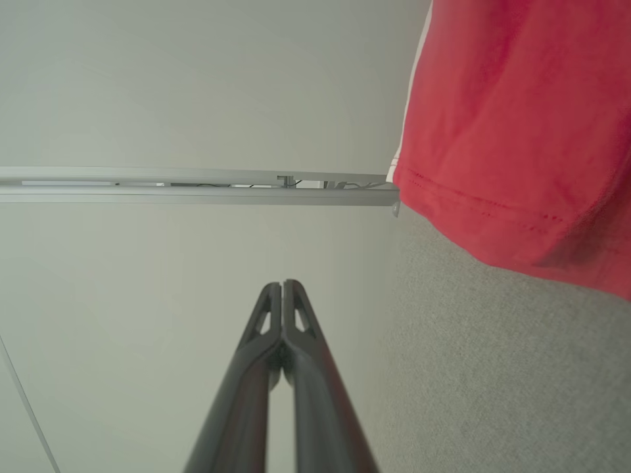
Distance from camera to the point at (x=261, y=278): does it exceed 50 centimetres?
yes
Distance from camera to the point at (x=524, y=371): does it exceed 40 centimetres?
no
Distance from camera to the point at (x=142, y=432): does it exceed 200 centimetres?
no
Distance from camera to the point at (x=453, y=447): does it exceed 50 centimetres?
no
Distance from camera to the point at (x=177, y=409): does it exceed 60 centimetres?
yes
Distance from camera to the point at (x=351, y=274): does it exceed 100 centimetres?
no
I need to know: is the point at (x=205, y=92) over 20 centimetres from the camera?
yes
